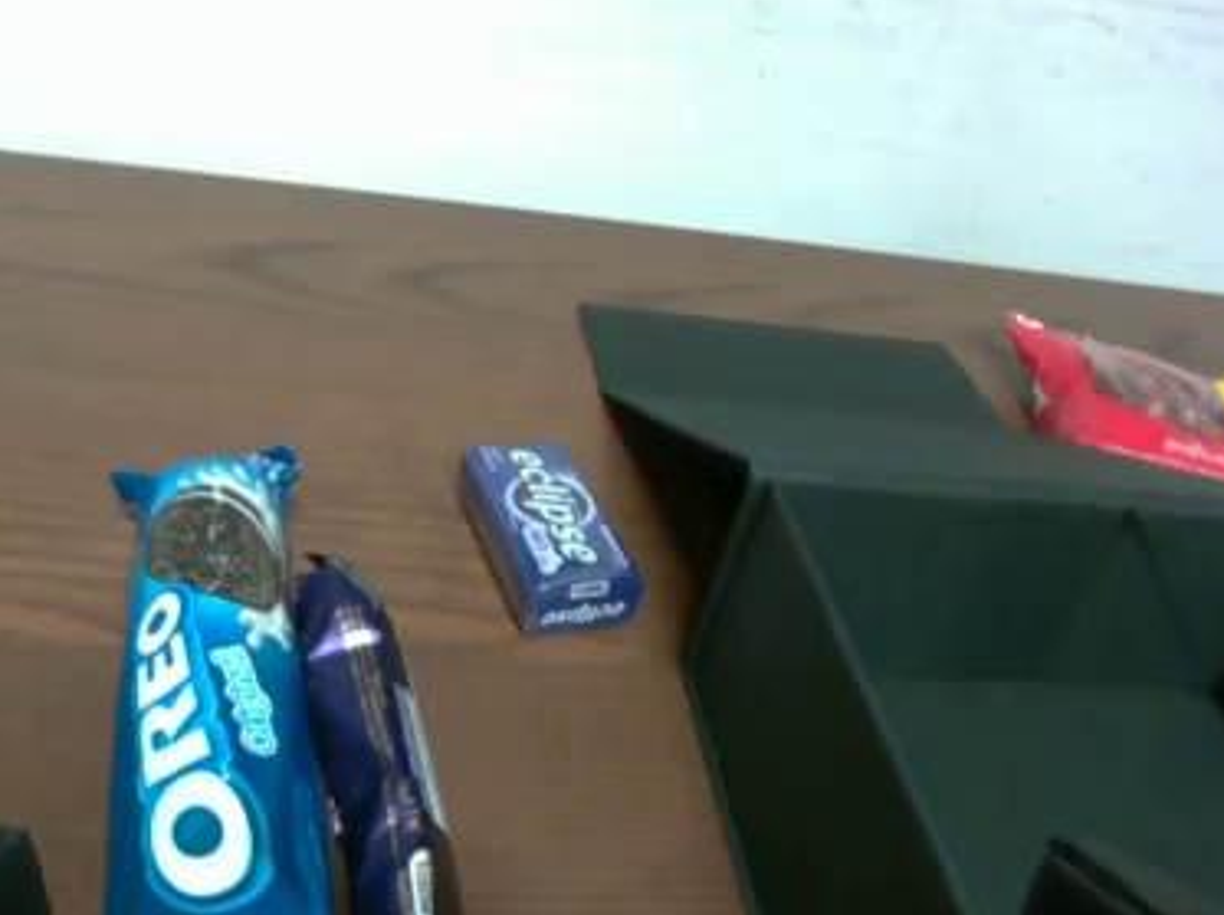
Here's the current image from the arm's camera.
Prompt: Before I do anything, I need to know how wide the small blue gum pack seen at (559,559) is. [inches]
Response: ~1.6 in

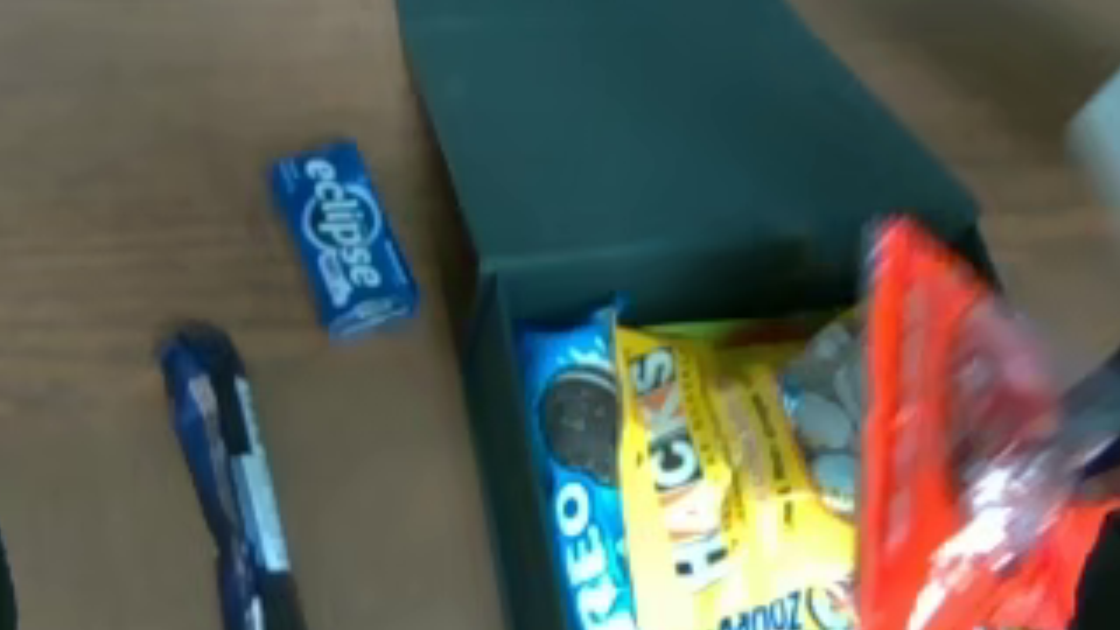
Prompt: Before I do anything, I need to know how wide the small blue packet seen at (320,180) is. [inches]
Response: ~1.5 in

